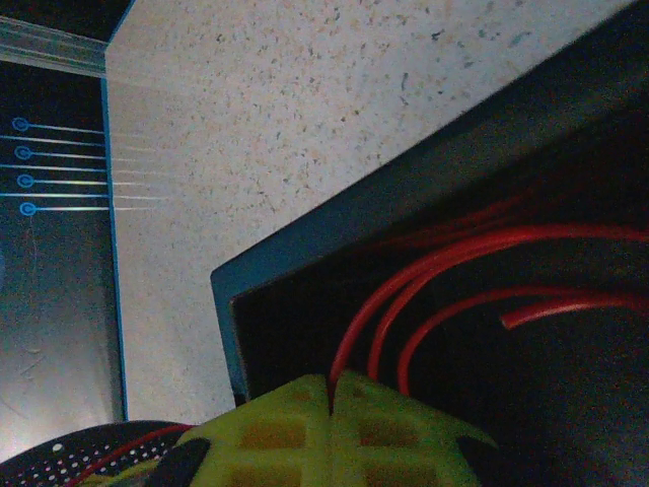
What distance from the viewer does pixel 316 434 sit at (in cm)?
6.5

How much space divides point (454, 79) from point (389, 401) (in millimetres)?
108

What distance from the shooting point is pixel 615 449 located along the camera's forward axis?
3.93 inches

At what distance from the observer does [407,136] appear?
150mm

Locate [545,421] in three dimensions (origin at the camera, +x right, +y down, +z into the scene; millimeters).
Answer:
(63, 50, 112)

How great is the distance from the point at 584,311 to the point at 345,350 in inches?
2.61

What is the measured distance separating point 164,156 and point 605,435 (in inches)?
14.20

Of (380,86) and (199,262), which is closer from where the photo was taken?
(380,86)

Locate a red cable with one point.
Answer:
(426, 268)

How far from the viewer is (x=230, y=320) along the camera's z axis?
3.71 inches

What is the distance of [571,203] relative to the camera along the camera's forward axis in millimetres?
101

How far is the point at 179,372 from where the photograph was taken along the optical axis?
0.363 meters

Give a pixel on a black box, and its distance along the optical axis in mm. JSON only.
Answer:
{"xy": [336, 229], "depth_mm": 71}

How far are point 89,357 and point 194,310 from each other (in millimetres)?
349

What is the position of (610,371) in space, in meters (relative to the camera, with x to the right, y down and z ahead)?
(0.072, 0.032, 0.100)

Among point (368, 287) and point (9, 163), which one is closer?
point (368, 287)

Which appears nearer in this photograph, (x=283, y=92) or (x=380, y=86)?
(x=380, y=86)

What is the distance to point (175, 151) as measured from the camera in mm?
336

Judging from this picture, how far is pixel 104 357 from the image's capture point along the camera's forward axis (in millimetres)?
579
